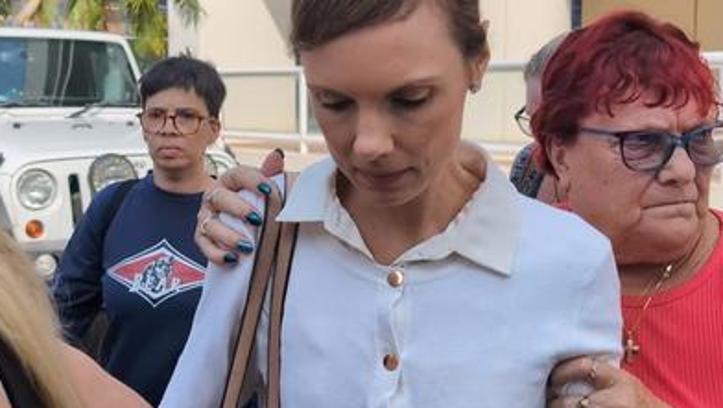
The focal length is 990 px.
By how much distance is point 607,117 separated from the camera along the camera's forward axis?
175 centimetres

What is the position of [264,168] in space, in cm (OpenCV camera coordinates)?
(-17, -6, 176)

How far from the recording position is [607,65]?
1.77 meters

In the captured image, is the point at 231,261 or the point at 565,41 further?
the point at 565,41

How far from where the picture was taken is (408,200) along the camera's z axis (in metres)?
1.46

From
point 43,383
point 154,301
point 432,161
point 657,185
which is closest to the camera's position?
point 43,383

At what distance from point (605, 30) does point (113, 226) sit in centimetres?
198

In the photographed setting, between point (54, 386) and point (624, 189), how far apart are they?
1.13 meters

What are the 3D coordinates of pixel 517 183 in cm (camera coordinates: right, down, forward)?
(50, -7, 321)

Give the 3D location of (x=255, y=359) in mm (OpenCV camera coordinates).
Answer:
(-170, 248, 1577)

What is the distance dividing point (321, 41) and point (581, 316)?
21.4 inches

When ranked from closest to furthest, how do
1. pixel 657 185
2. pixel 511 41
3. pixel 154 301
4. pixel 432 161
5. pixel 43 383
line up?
pixel 43 383, pixel 432 161, pixel 657 185, pixel 154 301, pixel 511 41

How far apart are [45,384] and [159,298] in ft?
7.24

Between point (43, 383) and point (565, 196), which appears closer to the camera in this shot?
point (43, 383)

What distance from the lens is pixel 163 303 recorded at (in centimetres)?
306

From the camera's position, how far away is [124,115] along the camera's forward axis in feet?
24.1

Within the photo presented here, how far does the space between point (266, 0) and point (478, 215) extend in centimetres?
1563

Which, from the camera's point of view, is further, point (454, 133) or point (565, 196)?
point (565, 196)

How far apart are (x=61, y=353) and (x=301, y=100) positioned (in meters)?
10.7

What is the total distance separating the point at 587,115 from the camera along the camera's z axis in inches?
69.8

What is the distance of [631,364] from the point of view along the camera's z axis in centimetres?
172

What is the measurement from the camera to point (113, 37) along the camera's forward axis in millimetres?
7742

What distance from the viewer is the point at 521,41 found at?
457 inches
